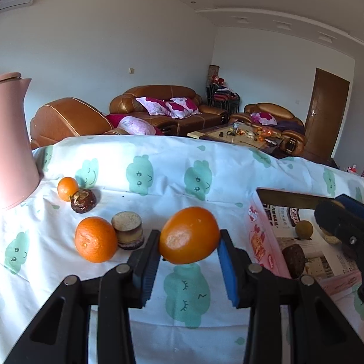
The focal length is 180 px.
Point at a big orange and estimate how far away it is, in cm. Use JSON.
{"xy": [189, 235], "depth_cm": 9.8}
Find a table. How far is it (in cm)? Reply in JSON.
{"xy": [165, 177], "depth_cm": 27.5}
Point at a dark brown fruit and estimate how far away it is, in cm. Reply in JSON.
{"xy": [83, 200], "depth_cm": 20.9}
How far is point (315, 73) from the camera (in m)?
2.644
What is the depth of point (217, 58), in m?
3.627
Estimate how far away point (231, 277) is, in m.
0.074
